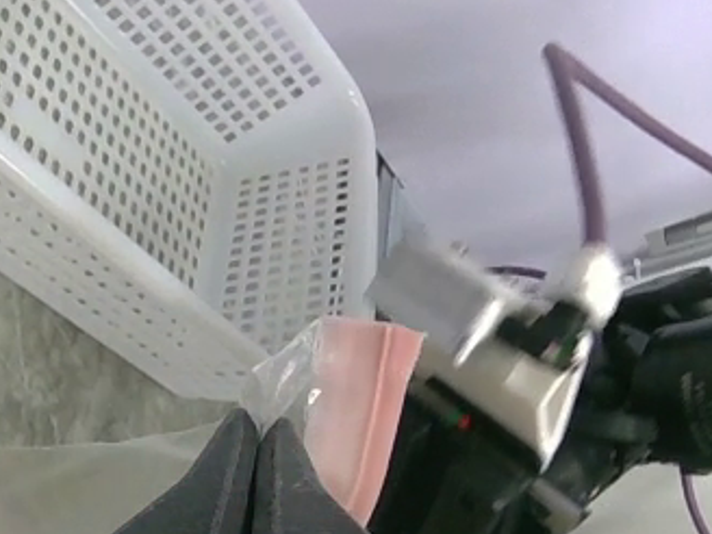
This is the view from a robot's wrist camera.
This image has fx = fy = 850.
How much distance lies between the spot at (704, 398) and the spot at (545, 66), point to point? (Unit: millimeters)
546

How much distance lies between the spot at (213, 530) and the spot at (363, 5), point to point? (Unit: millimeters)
715

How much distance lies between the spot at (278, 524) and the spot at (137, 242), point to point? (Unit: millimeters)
419

